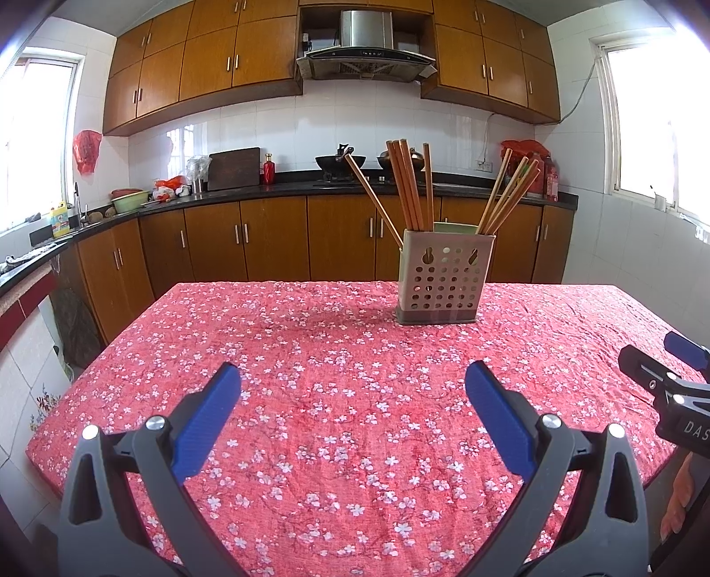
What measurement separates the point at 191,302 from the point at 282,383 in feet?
0.981

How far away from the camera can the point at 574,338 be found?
1.126ft

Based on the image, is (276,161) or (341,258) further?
(276,161)

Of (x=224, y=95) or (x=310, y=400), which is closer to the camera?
(x=310, y=400)

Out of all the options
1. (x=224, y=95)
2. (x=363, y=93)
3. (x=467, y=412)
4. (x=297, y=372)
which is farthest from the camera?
(x=363, y=93)

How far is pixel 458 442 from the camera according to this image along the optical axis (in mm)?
210

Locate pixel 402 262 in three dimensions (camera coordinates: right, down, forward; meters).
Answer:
(0.069, -0.040, 0.388)

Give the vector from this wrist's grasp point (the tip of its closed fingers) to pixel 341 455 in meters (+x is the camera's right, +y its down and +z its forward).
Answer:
(-0.010, 0.107, 0.073)

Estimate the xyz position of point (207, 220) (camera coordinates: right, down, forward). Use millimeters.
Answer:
(-849, -403, 1381)

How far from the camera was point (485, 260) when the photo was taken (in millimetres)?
361

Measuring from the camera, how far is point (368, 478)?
0.183 meters

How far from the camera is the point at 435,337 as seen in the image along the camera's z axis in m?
0.370

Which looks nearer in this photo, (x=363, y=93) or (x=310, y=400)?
(x=310, y=400)

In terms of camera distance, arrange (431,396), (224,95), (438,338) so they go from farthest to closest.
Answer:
(224,95), (438,338), (431,396)

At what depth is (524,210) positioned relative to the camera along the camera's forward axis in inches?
58.50

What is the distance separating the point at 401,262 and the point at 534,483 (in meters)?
0.357

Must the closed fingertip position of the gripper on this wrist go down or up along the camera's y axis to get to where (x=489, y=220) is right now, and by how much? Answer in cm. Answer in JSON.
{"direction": "up", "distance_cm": 12.9}

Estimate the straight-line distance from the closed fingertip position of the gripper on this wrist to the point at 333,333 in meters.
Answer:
0.255

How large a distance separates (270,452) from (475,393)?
18.8cm

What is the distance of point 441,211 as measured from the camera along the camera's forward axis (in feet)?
4.834

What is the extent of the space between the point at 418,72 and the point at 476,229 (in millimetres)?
1746

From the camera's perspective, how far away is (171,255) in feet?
4.739

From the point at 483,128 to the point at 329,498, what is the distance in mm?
2424

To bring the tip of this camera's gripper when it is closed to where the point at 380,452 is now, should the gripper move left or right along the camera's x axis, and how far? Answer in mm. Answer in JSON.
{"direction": "right", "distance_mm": 23}

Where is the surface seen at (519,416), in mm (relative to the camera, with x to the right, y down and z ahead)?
(53, 40, 69)

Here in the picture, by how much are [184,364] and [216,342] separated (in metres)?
0.061

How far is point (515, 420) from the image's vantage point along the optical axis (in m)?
0.068
